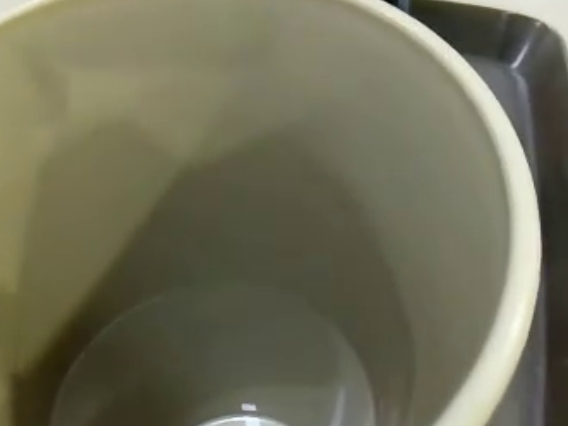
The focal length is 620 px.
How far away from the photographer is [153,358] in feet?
0.56

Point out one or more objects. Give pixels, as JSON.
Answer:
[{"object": "brown cup", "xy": [155, 284]}]

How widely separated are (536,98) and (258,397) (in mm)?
213

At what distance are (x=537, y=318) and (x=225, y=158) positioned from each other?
0.15m

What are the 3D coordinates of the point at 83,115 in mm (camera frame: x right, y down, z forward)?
(-44, -22, 133)

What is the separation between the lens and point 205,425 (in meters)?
0.17

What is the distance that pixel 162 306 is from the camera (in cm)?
17.1

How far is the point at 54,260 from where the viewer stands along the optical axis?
144 mm

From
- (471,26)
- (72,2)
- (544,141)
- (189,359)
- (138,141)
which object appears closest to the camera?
(72,2)

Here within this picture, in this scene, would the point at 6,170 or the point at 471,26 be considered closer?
the point at 6,170

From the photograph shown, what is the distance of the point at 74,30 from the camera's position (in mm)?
122

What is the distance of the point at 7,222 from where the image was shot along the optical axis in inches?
5.14

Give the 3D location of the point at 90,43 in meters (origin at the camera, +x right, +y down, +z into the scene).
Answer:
(-0.040, -0.037, 0.125)

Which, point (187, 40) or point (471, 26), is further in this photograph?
point (471, 26)

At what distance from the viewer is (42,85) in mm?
125

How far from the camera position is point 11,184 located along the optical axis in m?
0.13

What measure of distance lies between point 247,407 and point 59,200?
83mm

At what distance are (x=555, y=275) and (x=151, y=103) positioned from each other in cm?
17.4
